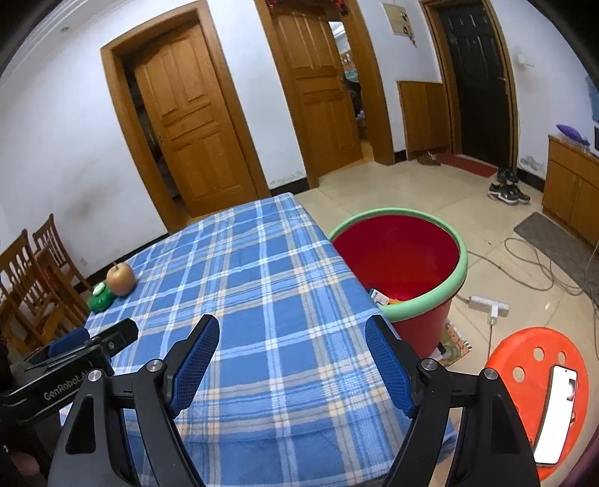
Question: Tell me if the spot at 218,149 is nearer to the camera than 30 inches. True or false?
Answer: false

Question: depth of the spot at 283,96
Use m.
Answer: ~1.539 meters

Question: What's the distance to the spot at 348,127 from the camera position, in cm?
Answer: ~220.4 centimeters

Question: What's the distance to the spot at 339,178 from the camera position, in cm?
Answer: ~210.1 centimeters

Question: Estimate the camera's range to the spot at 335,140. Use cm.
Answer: ~218.8 centimeters

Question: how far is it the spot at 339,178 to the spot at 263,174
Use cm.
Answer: ~73.2 centimeters

